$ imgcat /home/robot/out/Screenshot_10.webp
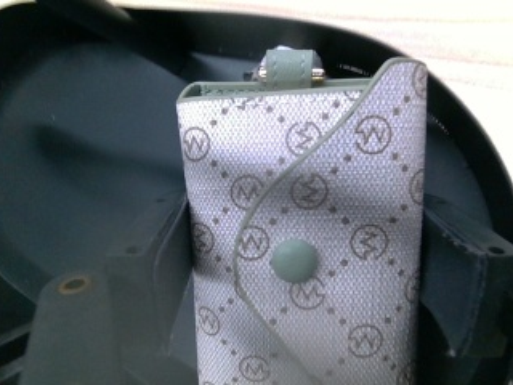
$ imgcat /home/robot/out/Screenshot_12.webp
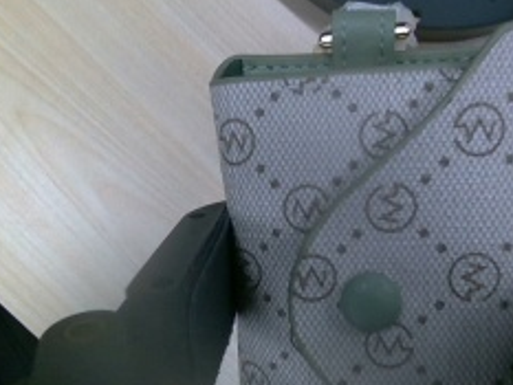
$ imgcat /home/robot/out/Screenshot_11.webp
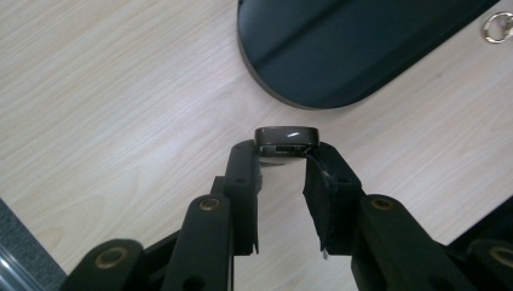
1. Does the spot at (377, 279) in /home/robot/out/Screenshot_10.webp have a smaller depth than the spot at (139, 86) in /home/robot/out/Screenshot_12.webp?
yes
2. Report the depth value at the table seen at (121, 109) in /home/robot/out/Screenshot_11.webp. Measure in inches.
9.5 inches
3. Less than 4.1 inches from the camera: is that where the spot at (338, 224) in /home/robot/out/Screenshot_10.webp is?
yes
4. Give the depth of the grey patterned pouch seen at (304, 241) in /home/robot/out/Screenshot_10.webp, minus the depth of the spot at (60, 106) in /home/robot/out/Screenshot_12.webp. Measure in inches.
-4.9 inches
